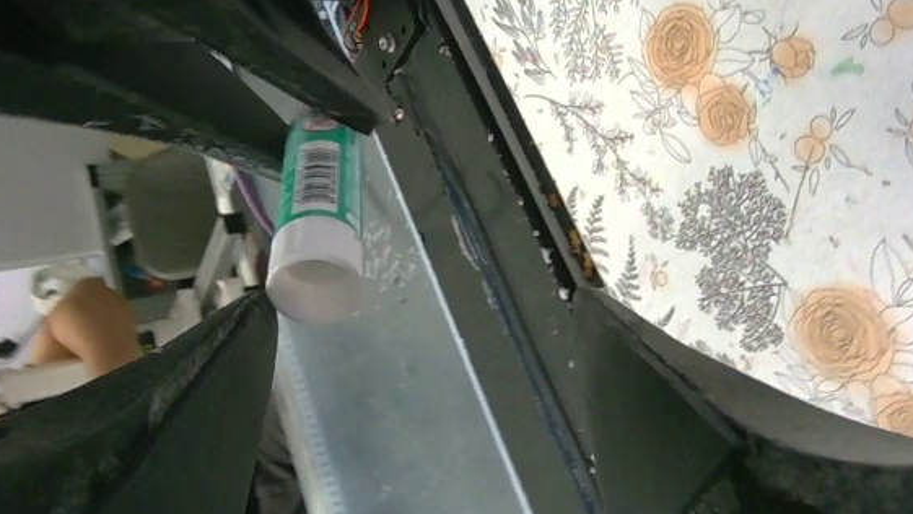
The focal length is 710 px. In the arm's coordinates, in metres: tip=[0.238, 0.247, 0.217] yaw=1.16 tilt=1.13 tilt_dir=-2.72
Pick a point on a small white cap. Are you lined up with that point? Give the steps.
Small white cap: at (313, 287)
Where the gripper would land if it went straight down: (424, 301)
Gap right in the image ≈ -0.005 m
Gap up in the image ≈ 0.006 m
Image right, in the arm's axes = (cos(yaw), sin(yaw)) = (cos(1.16), sin(1.16)) = (0.399, 0.917)
Image up, in the arm's axes = (-sin(yaw), cos(yaw)) = (-0.917, 0.399)
Move = gap right × image right + gap up × image up = -0.005 × (0.399, 0.917) + 0.006 × (-0.917, 0.399) = (-0.007, -0.002) m
Target = tip + move = (0.238, 0.247) + (-0.007, -0.002) = (0.231, 0.245) m
Distance to move = √((-0.007)² + (-0.002)²) = 0.007 m
Lined up (within 0.02 m)? 0.007 < 0.02, so yes
